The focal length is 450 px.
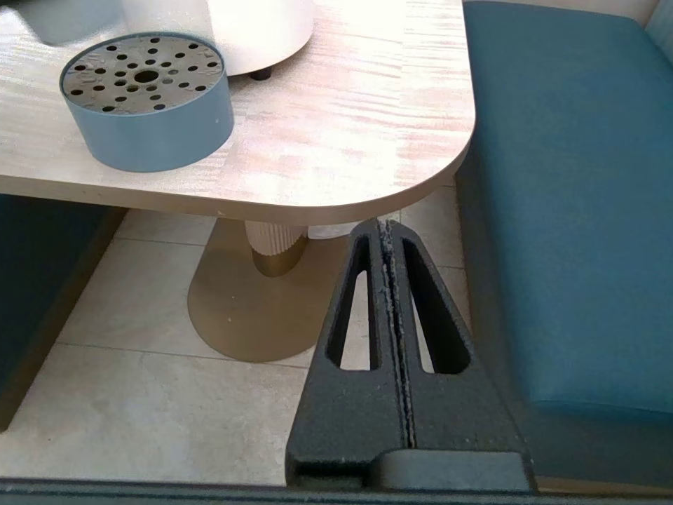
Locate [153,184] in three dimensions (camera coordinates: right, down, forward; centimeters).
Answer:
(-13.2, -4.9, 32.5)

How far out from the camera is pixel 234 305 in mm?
1100

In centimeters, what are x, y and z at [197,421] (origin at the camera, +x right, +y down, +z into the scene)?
(-28.2, 34.3, 91.2)

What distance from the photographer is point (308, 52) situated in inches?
17.51

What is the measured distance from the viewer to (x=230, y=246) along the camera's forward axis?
1.216m

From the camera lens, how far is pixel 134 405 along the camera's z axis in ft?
3.063

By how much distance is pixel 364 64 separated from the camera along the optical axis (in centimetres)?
42.1

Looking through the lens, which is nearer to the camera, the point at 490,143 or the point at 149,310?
the point at 490,143

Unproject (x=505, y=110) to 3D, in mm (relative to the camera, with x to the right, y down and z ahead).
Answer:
(330, -277, 875)

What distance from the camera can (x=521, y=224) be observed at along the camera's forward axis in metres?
0.690

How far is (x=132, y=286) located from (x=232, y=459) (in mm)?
507

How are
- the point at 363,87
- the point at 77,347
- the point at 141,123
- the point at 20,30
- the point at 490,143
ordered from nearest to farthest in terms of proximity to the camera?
the point at 141,123 → the point at 363,87 → the point at 20,30 → the point at 490,143 → the point at 77,347

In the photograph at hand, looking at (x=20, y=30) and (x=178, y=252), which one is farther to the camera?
(x=178, y=252)

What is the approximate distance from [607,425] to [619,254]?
0.787 ft

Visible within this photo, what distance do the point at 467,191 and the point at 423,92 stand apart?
59.7 cm

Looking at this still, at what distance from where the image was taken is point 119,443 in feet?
2.908

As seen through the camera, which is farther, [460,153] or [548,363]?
[548,363]

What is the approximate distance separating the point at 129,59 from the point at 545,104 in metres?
0.798

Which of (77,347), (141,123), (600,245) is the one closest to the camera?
(141,123)

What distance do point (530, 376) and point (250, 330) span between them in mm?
666

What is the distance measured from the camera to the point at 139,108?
309 mm

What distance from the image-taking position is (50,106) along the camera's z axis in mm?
383

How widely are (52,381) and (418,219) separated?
101.0 centimetres
